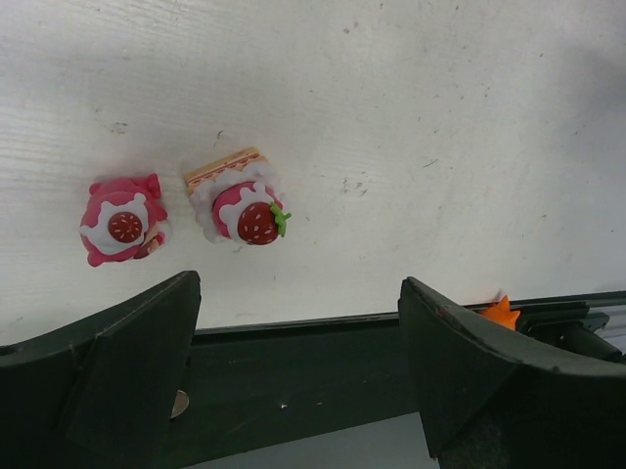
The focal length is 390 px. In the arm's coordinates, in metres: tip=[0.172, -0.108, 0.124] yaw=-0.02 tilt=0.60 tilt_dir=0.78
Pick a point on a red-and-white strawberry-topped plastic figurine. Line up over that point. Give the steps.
Red-and-white strawberry-topped plastic figurine: pixel (244, 207)
Going straight down, the gripper lands at: (262, 237)
Error right in the picture ≈ -0.005 m
Error up in the picture ≈ 0.011 m
Picture right, in the arm's axes = (cos(yaw), sin(yaw)) = (cos(-0.02), sin(-0.02)) = (1.000, -0.020)
Picture up, in the arm's axes = (-sin(yaw), cos(yaw)) = (0.020, 1.000)
Move = error right × picture right + error up × picture up = -0.005 × (1.000, -0.020) + 0.011 × (0.020, 1.000) = (-0.005, 0.011) m
New position = tip + move = (0.172, -0.108) + (-0.005, 0.011) = (0.167, -0.097) m
Length of the move = √((-0.005)² + 0.011²) = 0.012 m
Lined up already (within 0.02 m)? 0.012 < 0.02, so yes
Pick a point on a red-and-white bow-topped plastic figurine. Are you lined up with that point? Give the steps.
Red-and-white bow-topped plastic figurine: pixel (122, 220)
Going straight down, the gripper lands at: (262, 237)
Error right in the picture ≈ -0.059 m
Error up in the picture ≈ 0.016 m
Picture right, in the arm's axes = (cos(yaw), sin(yaw)) = (cos(-0.02), sin(-0.02)) = (1.000, -0.020)
Picture up, in the arm's axes = (-sin(yaw), cos(yaw)) = (0.020, 1.000)
Move = error right × picture right + error up × picture up = -0.059 × (1.000, -0.020) + 0.016 × (0.020, 1.000) = (-0.059, 0.017) m
New position = tip + move = (0.172, -0.108) + (-0.059, 0.017) = (0.113, -0.091) m
Length of the move = √((-0.059)² + 0.017²) = 0.061 m
Lined up (within 0.02 m)? 0.061 ≥ 0.02, so no
